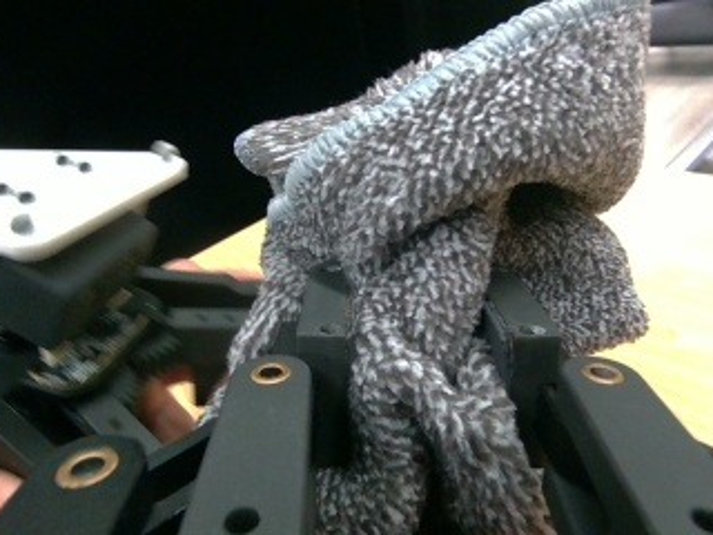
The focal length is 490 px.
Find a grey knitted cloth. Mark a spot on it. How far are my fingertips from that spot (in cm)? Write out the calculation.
Where the fingertips would meet: pixel (406, 304), depth ≈ 11.2 cm
Grey knitted cloth: pixel (446, 179), depth ≈ 7.8 cm
Ahead = object depth - fingertip depth = 7.8 - 11.2 = -3.4 cm
Right of the fingertips ≈ 0.4 cm
Down from the fingertips ≈ -2.3 cm
Straight-line distance = √(ahead² + right² + down²) = √((-3.4)² + 0.4² + (-2.3)²) = 4.1 cm
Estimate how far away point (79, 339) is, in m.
0.142
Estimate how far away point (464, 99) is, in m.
0.080
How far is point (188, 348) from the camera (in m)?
0.171
